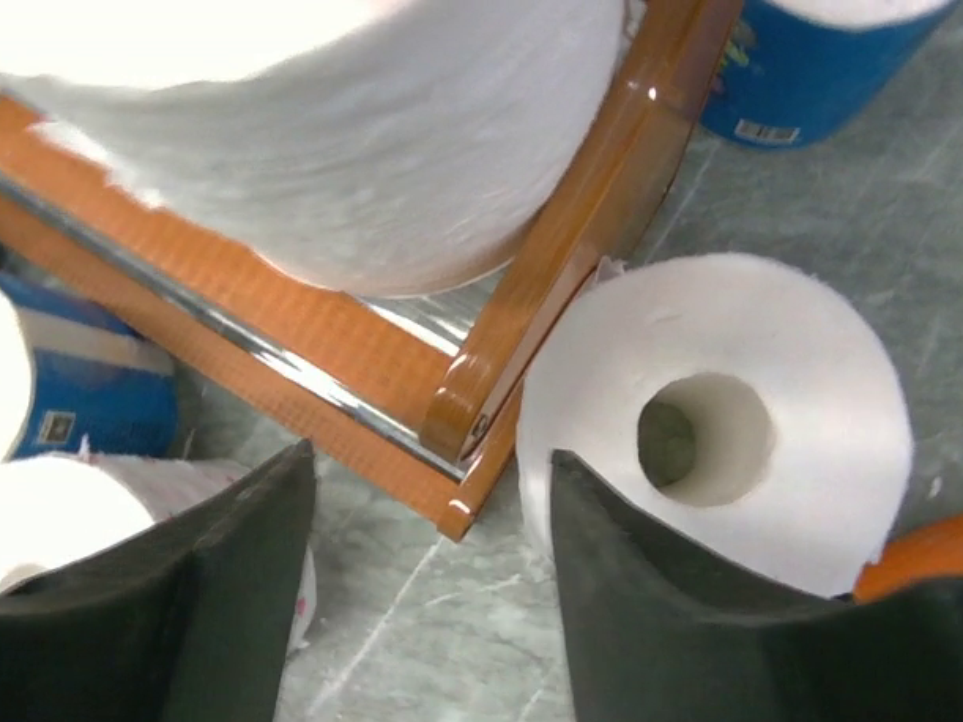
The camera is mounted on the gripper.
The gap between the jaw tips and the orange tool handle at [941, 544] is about 23.3 cm.
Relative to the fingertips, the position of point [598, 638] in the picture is lower.
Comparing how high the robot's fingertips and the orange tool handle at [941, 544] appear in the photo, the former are higher.
